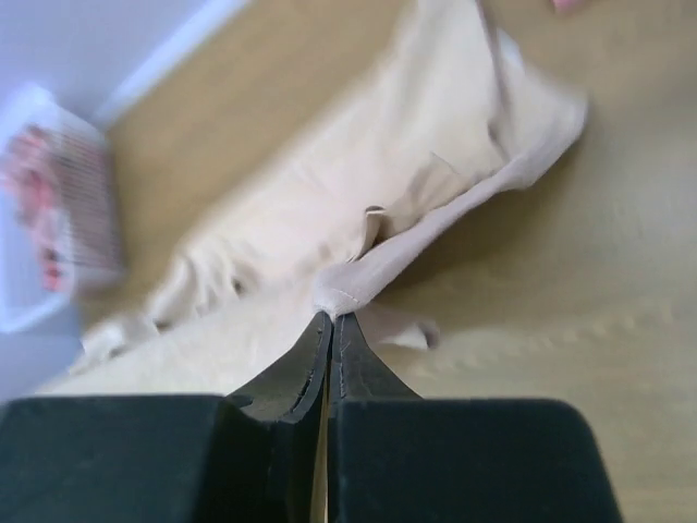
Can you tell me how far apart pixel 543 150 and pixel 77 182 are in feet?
2.154

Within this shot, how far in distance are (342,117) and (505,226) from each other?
20.9 centimetres

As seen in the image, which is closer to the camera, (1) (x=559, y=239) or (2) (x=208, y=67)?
(1) (x=559, y=239)

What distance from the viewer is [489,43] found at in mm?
366

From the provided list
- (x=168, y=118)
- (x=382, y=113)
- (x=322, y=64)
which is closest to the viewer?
(x=382, y=113)

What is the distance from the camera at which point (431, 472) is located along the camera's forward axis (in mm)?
30

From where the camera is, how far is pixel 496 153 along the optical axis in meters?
0.348

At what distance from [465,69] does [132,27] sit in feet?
1.607

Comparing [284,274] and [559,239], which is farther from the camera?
[284,274]

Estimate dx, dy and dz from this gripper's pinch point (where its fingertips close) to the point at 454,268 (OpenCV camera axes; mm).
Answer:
(101, -16, 249)

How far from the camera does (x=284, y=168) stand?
0.508 meters

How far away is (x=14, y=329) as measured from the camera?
2.332ft

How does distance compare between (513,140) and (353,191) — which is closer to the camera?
(513,140)

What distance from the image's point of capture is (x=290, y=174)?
1.634ft

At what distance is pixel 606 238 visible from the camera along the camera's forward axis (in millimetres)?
333

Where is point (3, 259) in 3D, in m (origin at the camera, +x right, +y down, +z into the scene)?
(-0.614, -0.008, 0.752)

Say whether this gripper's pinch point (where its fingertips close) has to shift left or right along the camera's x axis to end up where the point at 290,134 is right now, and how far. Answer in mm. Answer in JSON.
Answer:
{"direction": "left", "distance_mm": 67}

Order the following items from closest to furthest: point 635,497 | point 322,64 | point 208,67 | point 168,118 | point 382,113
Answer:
point 635,497 → point 382,113 → point 322,64 → point 208,67 → point 168,118

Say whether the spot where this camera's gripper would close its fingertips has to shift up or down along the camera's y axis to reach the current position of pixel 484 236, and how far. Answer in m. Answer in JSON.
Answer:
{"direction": "up", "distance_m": 0.044}

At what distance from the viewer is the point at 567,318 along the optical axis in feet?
1.137

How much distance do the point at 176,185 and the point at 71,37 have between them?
240 millimetres

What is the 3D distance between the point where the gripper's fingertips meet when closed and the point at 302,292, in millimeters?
333

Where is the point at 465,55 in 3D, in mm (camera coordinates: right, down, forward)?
(100, -182, 372)

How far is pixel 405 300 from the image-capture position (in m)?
0.425

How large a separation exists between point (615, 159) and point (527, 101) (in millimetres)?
82

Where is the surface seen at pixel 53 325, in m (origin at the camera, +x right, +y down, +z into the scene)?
(-0.555, 0.113, 0.796)

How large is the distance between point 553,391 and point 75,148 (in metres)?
0.737
